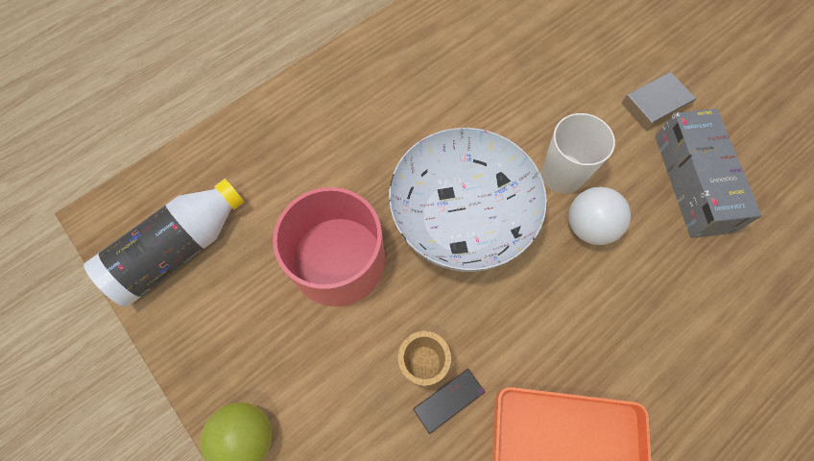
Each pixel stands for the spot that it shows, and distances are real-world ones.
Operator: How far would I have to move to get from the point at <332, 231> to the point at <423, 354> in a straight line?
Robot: 15.5 centimetres
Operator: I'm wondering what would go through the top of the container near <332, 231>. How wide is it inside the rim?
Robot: 8.9 centimetres
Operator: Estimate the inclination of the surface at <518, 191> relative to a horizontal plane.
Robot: 51 degrees
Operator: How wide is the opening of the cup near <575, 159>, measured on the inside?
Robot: 5.4 centimetres
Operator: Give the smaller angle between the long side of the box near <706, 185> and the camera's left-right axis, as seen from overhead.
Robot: 83 degrees
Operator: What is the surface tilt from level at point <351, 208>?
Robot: 90 degrees
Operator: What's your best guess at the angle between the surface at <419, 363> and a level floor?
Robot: 0 degrees
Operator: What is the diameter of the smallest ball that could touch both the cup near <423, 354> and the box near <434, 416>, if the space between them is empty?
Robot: 0.7 centimetres
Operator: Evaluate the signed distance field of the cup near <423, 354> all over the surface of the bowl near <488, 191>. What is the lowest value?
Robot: 5.9 centimetres
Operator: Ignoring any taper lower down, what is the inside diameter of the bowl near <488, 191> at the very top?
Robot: 14.6 centimetres
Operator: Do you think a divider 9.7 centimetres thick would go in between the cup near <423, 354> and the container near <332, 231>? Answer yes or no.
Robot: No
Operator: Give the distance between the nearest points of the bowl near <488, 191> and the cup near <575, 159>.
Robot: 2.0 centimetres
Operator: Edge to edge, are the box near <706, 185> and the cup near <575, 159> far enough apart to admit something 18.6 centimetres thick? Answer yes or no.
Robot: No
